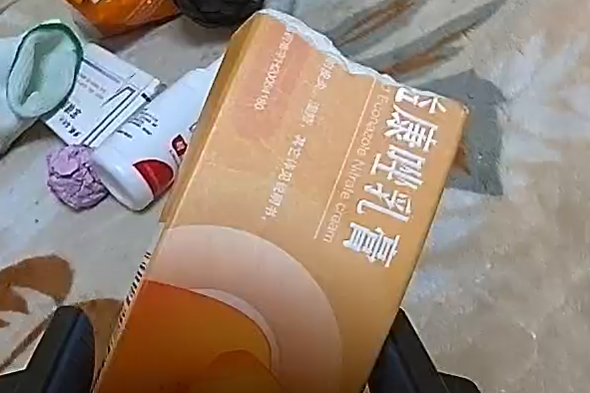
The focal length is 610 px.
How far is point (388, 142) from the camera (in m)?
0.11
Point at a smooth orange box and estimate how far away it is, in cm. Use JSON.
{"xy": [269, 271], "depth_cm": 10.6}
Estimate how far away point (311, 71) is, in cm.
11.4
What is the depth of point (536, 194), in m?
0.17
